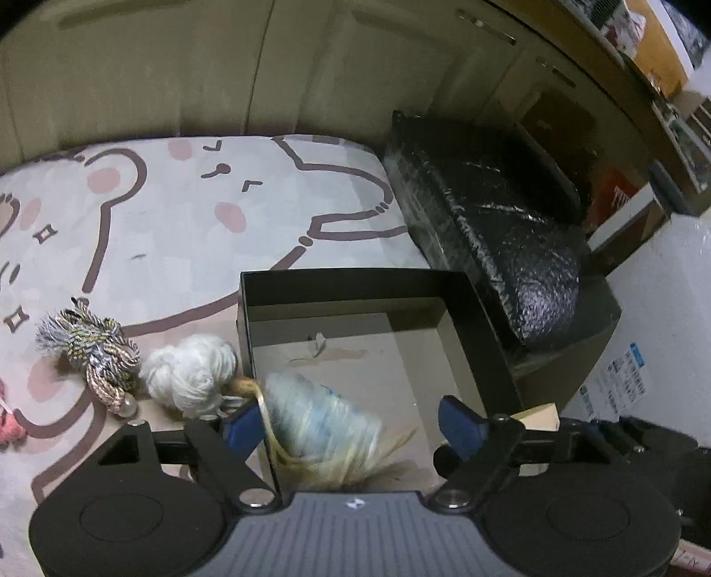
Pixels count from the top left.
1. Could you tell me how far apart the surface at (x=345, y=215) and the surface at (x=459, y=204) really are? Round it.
Roughly 13 centimetres in a straight line.
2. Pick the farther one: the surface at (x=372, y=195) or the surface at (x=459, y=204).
The farther one is the surface at (x=372, y=195).
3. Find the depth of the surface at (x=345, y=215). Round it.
About 36 centimetres.
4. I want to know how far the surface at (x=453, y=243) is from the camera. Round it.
It's about 32 centimetres away.
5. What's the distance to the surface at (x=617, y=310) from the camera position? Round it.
It's roughly 34 centimetres from the lens.
